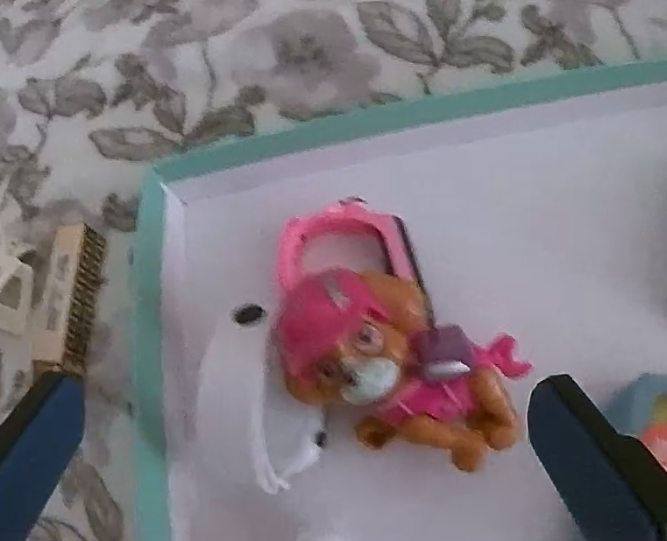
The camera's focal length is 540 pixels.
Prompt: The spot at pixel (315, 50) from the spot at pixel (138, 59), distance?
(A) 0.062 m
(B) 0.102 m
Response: B

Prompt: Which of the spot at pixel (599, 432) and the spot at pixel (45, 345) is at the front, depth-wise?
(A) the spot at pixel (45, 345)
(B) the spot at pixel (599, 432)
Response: B

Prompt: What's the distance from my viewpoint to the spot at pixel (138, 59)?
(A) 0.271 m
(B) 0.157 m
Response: A

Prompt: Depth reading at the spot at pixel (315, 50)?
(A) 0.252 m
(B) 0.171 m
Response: A

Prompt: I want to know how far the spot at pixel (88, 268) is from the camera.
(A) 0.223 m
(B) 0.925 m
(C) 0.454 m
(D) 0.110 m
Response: A

